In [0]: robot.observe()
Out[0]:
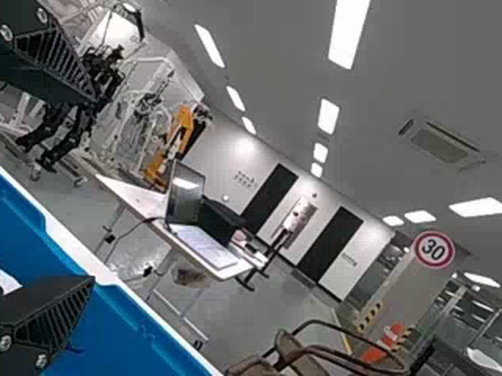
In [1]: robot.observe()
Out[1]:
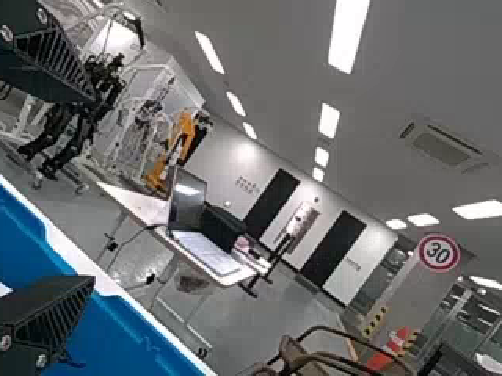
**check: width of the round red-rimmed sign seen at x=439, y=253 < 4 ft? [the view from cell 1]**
yes

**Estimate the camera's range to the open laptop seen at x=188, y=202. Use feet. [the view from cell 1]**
Around 4.4 ft.

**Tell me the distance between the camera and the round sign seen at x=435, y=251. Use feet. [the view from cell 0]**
Somewhere near 13.8 ft.

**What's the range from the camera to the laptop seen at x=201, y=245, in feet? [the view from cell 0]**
Estimated at 4.1 ft.

